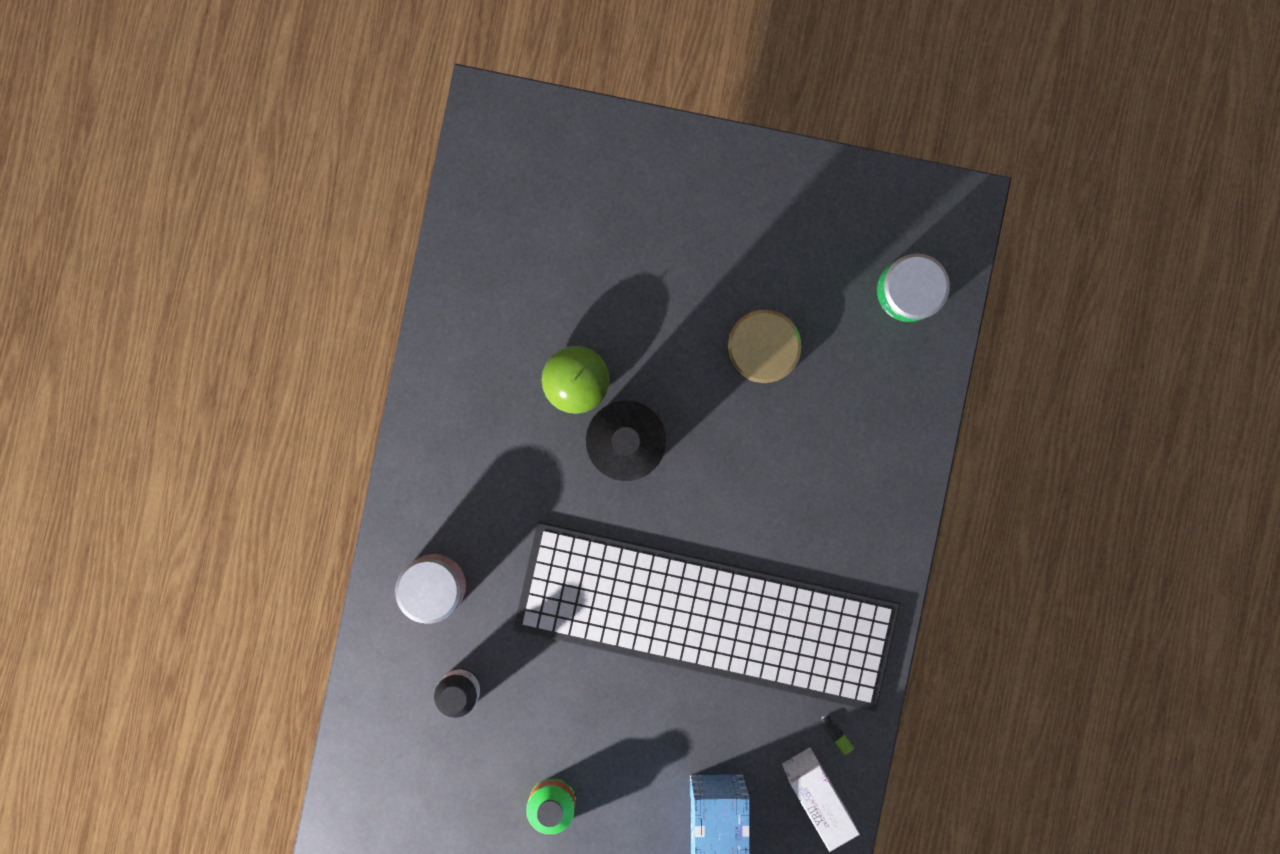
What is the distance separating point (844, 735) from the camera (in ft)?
11.165

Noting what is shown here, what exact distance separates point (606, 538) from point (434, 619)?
9.18 inches

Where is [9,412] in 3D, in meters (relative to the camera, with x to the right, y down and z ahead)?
(-0.921, -0.021, 4.261)

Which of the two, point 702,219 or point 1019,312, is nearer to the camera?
point 702,219

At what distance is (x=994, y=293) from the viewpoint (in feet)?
13.978

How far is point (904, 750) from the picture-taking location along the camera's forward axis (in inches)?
167.84

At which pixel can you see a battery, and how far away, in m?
(836, 734), 3.399 m

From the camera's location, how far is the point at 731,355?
3.378 meters

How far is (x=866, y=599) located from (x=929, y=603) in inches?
34.65

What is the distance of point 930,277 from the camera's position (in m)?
3.301

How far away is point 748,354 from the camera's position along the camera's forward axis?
3.376 meters

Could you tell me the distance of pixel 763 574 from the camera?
133.80 inches

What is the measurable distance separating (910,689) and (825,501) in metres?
0.918

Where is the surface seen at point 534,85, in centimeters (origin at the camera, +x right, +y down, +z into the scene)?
(-12.3, -39.9, 341.0)

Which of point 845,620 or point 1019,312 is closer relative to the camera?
point 845,620

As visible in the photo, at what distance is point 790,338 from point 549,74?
102.1 cm

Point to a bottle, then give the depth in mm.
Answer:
[625, 440], 3101 mm

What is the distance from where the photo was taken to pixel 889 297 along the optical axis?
3.302 meters
